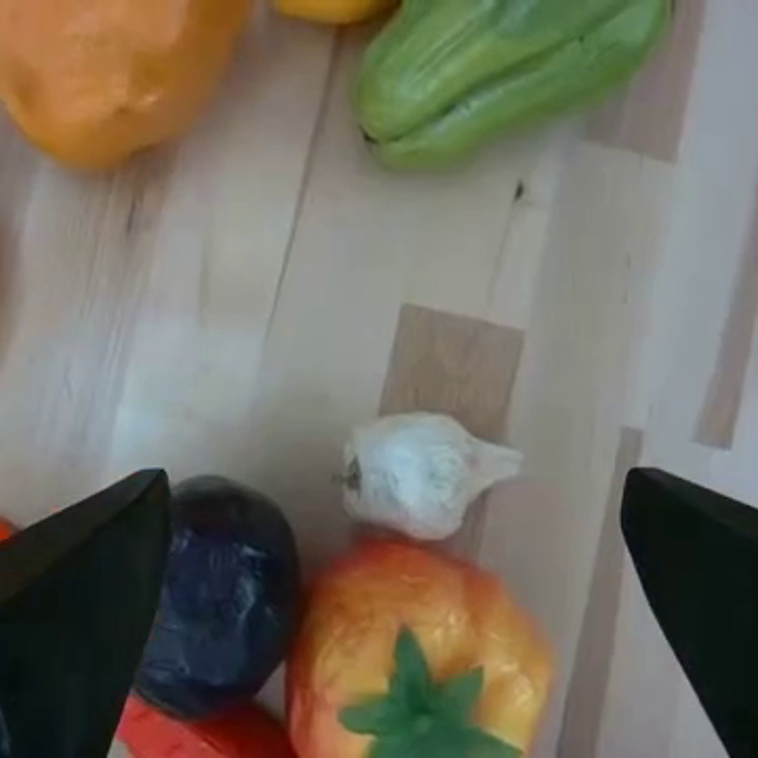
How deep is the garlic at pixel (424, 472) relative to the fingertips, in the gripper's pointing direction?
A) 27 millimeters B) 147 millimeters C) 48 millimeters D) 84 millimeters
D)
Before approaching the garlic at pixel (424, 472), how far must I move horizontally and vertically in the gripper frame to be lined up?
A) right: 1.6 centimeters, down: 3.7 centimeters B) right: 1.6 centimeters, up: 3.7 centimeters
A)
